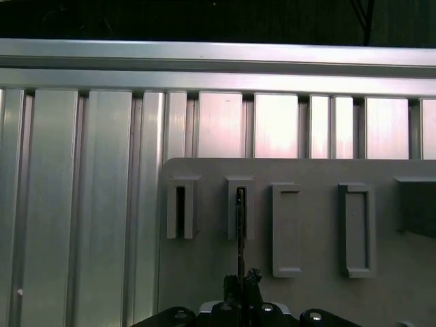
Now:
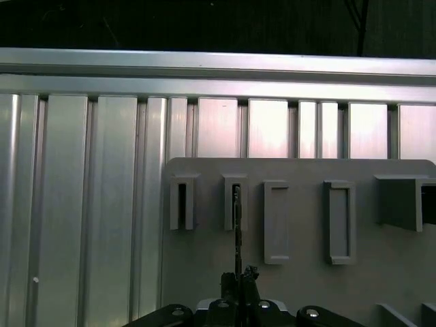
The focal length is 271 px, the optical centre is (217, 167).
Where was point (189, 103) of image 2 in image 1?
[189, 98]
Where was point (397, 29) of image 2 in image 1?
[403, 29]
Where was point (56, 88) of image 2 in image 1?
[45, 82]
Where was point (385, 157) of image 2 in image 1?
[406, 157]
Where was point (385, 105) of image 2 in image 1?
[405, 100]
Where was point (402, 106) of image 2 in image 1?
[424, 101]
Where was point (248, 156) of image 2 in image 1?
[254, 156]
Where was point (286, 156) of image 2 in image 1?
[296, 156]
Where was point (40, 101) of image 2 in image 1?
[26, 96]
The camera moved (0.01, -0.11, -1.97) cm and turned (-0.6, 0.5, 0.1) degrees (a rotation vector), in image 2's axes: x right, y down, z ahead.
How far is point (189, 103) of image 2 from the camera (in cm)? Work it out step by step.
In image 1: (189, 98)
Lens distortion: small
Without the rotation = (189, 98) rotated by (0.6, -0.5, -0.1) degrees = (186, 95)
Parallax in y = 95 - 103 = -8 px, too small to triangulate
Depth ≈ 21.4 cm
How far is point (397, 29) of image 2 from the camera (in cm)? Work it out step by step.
In image 1: (403, 29)
Lens distortion: small
Without the rotation = (403, 29) rotated by (0.6, -0.5, -0.1) degrees = (400, 26)
Parallax in x = 400 - 397 = 3 px, too small to triangulate
Depth ≈ 104.1 cm
